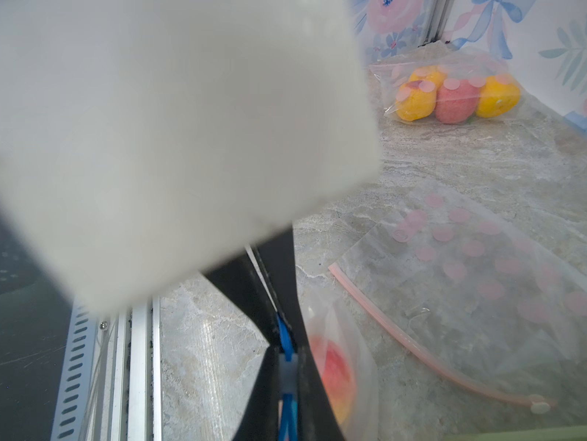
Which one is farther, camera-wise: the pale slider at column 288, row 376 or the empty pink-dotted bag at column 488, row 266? empty pink-dotted bag
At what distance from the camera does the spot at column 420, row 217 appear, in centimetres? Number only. 36.8
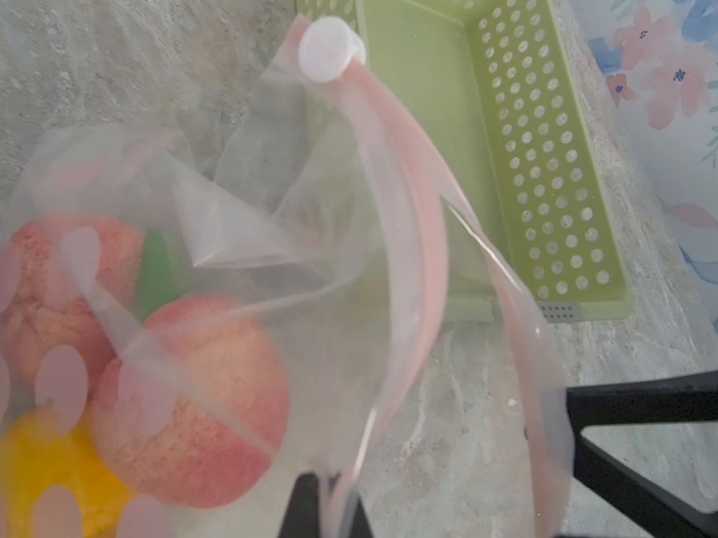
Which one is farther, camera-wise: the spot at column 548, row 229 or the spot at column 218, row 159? spot at column 548, row 229
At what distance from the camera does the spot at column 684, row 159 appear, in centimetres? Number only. 64.0
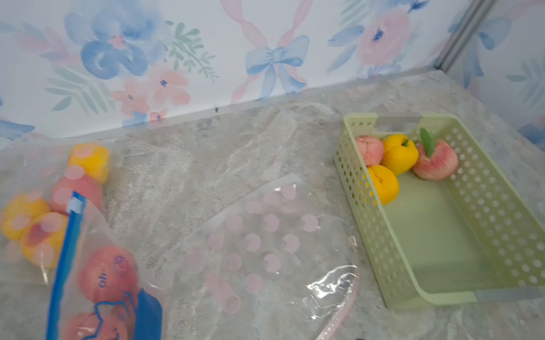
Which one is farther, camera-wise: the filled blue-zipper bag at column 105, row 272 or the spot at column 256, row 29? spot at column 256, row 29
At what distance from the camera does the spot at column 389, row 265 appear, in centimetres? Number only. 36.9
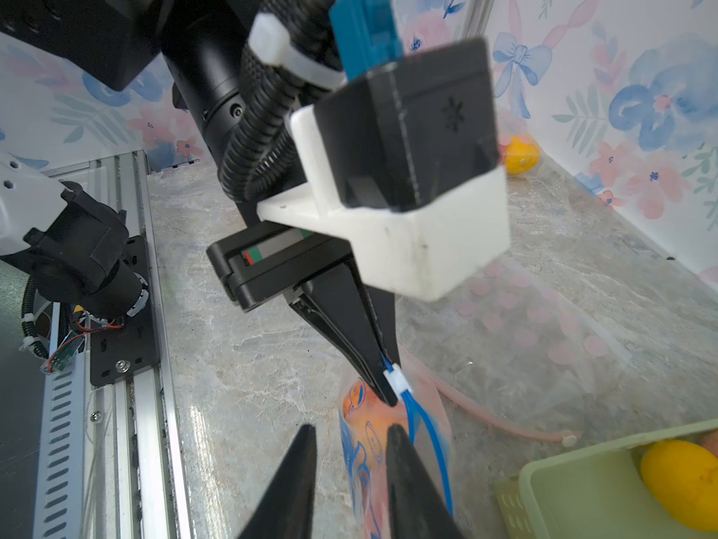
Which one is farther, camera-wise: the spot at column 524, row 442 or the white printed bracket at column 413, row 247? spot at column 524, row 442
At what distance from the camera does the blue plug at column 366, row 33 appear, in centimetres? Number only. 5.8
